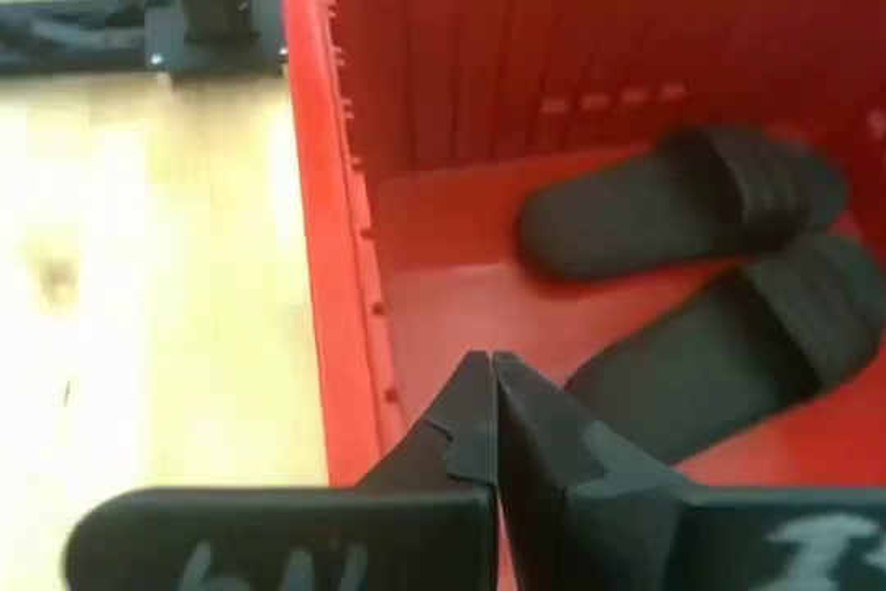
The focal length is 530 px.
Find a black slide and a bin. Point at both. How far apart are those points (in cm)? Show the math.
Black slide: at (729, 189), depth ≈ 39.0 cm
Bin: at (470, 99), depth ≈ 38.2 cm
Difference across the image ≈ 20.2 cm
Depth difference = 39.0 - 38.2 = 0.8 cm
Distance = √(difference across the image² + depth difference²) = √(20.2² + 0.8²) = 20.2 cm
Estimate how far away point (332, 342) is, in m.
0.18
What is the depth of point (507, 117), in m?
0.41
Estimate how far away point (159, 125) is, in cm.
45.4
